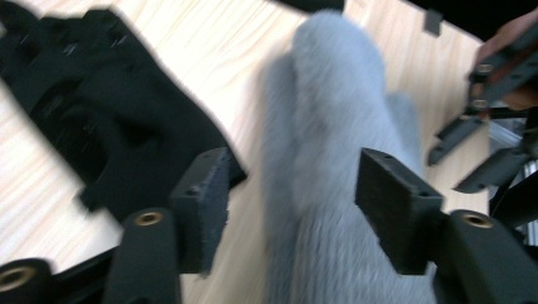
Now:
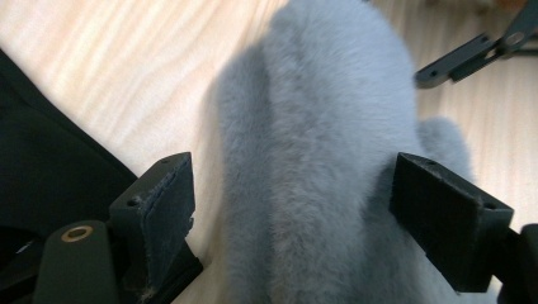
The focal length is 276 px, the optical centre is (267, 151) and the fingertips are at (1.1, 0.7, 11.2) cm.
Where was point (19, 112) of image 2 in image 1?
[148, 68]
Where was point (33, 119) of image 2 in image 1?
[155, 73]
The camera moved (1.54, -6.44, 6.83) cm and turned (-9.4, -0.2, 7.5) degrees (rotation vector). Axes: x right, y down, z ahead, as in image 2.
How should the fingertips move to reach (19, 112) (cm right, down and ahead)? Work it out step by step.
In image 1: (148, 68)
Lens distortion: small
With the camera's turn undone = (148, 68) rotated by (9.4, 0.2, -7.5) degrees = (128, 34)
Parallax in x = 128 - 19 = 109 px
Pixels from centre = 128 - 267 = -139 px
Depth = (focal length × move right - pixels from centre × move ahead) / parallax = (276 × 1.54 - (-139) × 6.83) / 109 = (425.04 - (-949.37)) / 109 = 1374.41 / 109 = 12.6 cm
Right of the camera ≈ -11.5 cm
Down from the camera ≈ -1.8 cm
Offset = (right, down, depth) - fingertips = (-11.5, -1.8, 12.6) - (1.1, 0.7, 11.2) = (-12.6, -2.5, 1.4) cm
Would closing now pinch that exact spot? no
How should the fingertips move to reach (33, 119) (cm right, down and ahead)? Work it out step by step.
In image 1: (155, 73)
Lens distortion: small
With the camera's turn undone = (155, 73) rotated by (9.4, 0.2, -7.5) degrees = (137, 38)
Parallax in x = 137 - 33 = 104 px
Pixels from centre = 137 - 267 = -130 px
Depth = (focal length × move right - pixels from centre × move ahead) / parallax = (276 × 1.54 - (-130) × 6.83) / 104 = (425.04 - (-887.9)) / 104 = 1312.94 / 104 = 12.6 cm
Right of the camera = (x - centre x) × depth / focal length = (33 - 267) × 12.6 / 276 = -10.7 cm
Down from the camera = (y - centre y) × depth / focal length = (119 - 151) × 12.6 / 276 = -1.5 cm
Offset = (right, down, depth) - fingertips = (-10.7, -1.5, 12.6) - (1.1, 0.7, 11.2) = (-11.8, -2.2, 1.4) cm
Would closing now pinch that exact spot? no
